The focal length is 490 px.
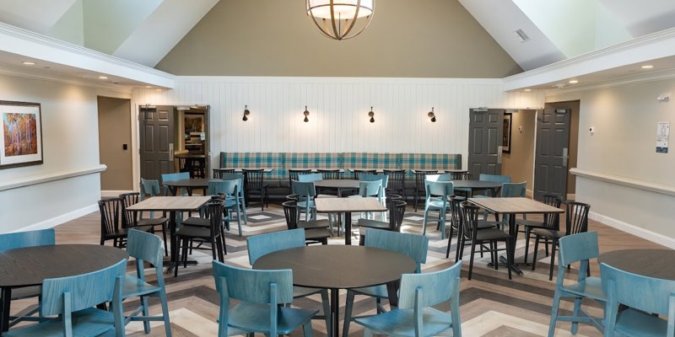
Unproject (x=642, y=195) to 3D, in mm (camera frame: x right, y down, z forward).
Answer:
(4504, 392, 7277)

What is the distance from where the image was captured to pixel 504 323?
4012 millimetres

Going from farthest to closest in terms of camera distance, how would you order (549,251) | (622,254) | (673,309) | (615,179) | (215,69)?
(215,69), (615,179), (549,251), (622,254), (673,309)

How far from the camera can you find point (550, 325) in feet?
11.6

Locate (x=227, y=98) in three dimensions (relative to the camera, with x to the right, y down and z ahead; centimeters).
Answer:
(-238, -151, 1067)

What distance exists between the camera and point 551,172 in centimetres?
1016

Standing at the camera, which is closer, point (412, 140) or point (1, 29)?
point (1, 29)

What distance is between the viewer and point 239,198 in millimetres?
7703

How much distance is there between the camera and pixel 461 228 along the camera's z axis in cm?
551

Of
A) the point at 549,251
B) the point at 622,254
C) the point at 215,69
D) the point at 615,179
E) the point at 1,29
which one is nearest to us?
the point at 622,254

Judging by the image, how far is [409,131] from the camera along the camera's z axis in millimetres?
10781

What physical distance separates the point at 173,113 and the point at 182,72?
934 mm

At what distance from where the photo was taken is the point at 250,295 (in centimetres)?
261

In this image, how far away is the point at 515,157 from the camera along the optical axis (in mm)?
12234

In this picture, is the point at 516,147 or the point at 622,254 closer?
the point at 622,254

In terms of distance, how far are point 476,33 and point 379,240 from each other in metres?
8.27

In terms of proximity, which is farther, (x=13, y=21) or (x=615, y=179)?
(x=615, y=179)

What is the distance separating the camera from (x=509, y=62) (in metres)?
10.6

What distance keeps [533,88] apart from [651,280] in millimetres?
7919

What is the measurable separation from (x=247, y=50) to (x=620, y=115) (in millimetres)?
7229

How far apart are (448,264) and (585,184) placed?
188 inches

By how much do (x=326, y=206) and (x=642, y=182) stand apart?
510 centimetres

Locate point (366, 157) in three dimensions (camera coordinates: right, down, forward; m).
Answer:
(0.63, -0.23, 10.73)
